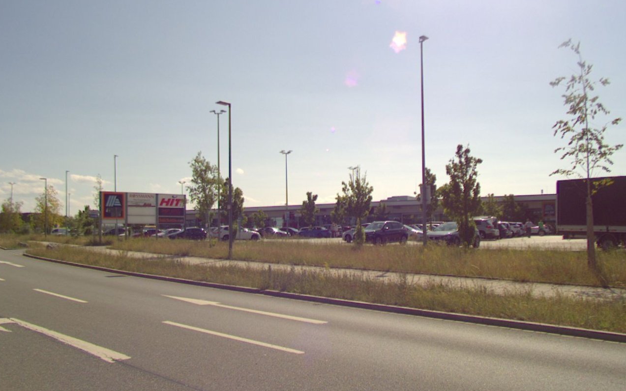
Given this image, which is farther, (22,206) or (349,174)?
(22,206)

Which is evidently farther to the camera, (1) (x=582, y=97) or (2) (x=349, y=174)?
(2) (x=349, y=174)

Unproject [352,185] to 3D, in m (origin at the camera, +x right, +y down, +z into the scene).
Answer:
(2.14, -0.52, 27.32)

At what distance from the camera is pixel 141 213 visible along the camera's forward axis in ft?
146

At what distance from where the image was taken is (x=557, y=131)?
1519 cm

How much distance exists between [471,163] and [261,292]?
48.3 ft

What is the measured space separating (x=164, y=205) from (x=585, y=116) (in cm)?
3800

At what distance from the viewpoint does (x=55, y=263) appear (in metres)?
22.4

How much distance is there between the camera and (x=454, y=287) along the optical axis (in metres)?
11.2

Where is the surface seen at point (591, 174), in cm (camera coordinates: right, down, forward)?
(797, -55, 1439)

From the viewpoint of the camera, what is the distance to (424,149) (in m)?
25.1

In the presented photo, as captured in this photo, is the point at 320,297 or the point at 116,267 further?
the point at 116,267

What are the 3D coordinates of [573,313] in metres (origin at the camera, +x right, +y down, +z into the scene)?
(4.29, 1.90, 8.17)

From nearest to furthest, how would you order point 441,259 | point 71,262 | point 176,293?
point 176,293
point 441,259
point 71,262

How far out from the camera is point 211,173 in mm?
28278

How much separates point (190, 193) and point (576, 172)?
63.0 feet

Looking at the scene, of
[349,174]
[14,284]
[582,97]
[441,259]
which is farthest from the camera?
[349,174]

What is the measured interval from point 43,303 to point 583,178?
14.3 meters

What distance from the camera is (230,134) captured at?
22940 mm

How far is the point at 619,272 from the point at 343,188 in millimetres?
15699

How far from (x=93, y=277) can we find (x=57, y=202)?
54585 millimetres

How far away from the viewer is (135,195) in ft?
145

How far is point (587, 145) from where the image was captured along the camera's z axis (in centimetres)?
1527
